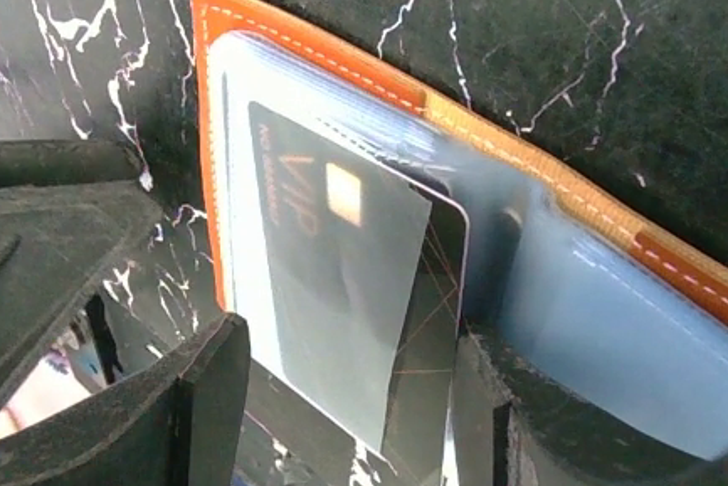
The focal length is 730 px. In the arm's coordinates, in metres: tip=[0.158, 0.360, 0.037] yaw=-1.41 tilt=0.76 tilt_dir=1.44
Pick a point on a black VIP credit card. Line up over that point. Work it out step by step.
Black VIP credit card: pixel (364, 231)
Spot straight below the gripper: (356, 319)
Gap right in the image ≈ 0.003 m
Gap up in the image ≈ 0.025 m
Image right, in the arm's axes = (cos(yaw), sin(yaw)) = (cos(-1.41), sin(-1.41)) = (0.160, -0.987)
Image up, in the arm's axes = (-sin(yaw), cos(yaw)) = (0.987, 0.160)
Move = gap right * image right + gap up * image up = 0.003 * (0.160, -0.987) + 0.025 * (0.987, 0.160) = (0.025, 0.001) m
Target = tip + move = (0.158, 0.360) + (0.025, 0.001) = (0.183, 0.361) m
Distance to move = sqrt(0.025^2 + 0.001^2) = 0.025 m
Lined up before the move (within 0.02 m)? 0.025 >= 0.02, so no
